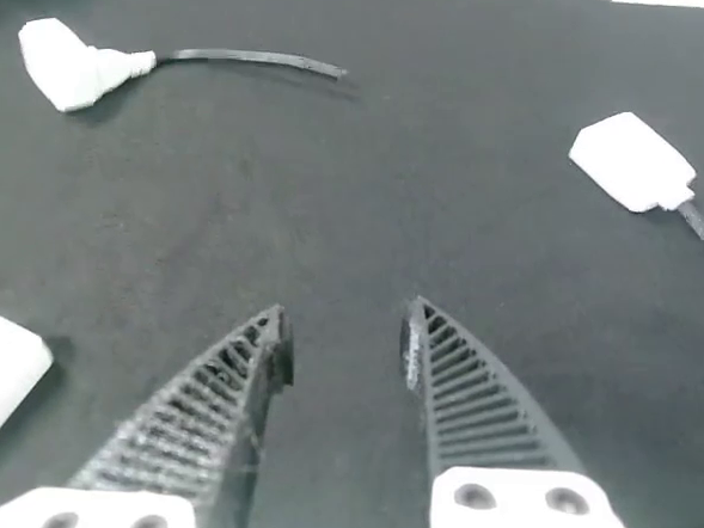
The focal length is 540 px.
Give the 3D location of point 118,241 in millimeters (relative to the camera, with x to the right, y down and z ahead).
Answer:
(-108, -10, 250)

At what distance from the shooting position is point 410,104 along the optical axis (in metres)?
0.31

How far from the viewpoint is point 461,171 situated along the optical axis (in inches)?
10.95

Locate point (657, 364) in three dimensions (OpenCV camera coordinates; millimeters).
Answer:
(122, 40, 222)

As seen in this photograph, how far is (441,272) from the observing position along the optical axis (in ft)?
0.80

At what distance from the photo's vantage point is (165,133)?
0.29 m

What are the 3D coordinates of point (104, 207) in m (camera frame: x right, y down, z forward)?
(-0.120, -0.028, 0.261)

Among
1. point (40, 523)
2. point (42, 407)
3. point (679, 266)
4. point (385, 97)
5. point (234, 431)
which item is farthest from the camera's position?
point (385, 97)

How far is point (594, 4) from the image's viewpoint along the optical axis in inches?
14.35

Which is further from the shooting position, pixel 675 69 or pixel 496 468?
pixel 675 69

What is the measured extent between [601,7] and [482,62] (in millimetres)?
105

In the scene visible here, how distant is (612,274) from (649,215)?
0.141 feet

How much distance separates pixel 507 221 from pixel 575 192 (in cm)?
4.1

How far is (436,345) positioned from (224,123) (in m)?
0.22

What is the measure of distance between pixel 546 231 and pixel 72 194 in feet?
0.76

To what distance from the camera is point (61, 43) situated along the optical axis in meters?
0.29

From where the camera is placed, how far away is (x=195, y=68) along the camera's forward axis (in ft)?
1.05

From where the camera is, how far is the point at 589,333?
0.23 metres

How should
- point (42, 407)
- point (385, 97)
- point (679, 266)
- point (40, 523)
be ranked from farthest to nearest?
point (385, 97) > point (679, 266) > point (42, 407) > point (40, 523)

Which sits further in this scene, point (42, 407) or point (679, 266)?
point (679, 266)

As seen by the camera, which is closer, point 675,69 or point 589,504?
point 589,504

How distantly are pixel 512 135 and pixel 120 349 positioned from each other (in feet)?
0.72

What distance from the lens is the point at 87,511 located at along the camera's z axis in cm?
7.5
